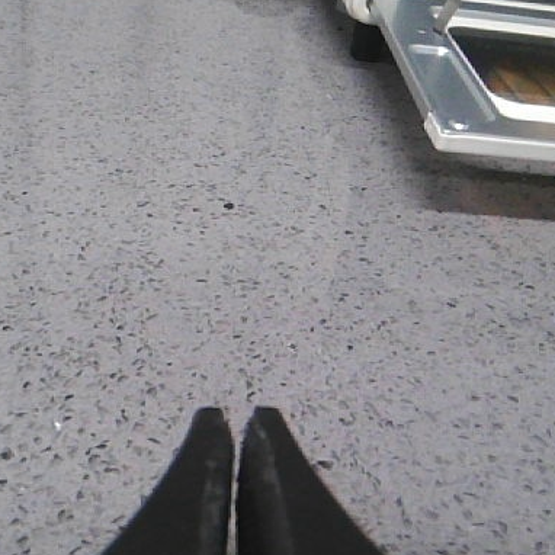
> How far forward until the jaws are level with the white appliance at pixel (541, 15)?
0.293 m
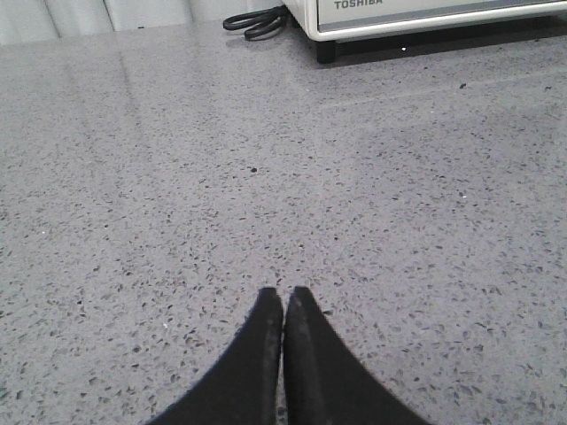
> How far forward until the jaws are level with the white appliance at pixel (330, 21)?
0.295 m
